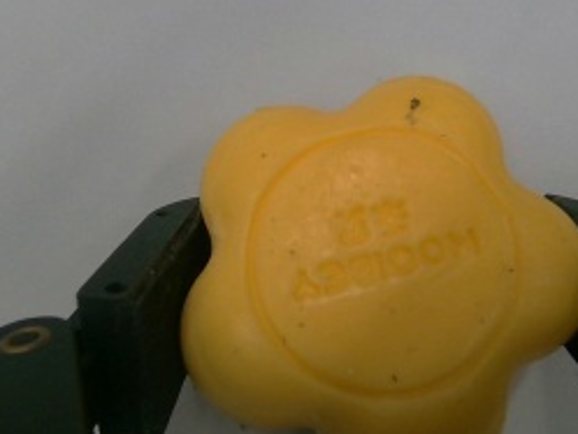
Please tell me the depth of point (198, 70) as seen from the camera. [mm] ~121mm
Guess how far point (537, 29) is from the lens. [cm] ~11.6cm
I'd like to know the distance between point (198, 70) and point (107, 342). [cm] ~7.3cm
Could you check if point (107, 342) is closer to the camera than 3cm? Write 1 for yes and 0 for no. 0
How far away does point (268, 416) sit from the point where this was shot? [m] ~0.065m
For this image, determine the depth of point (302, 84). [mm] ~117mm
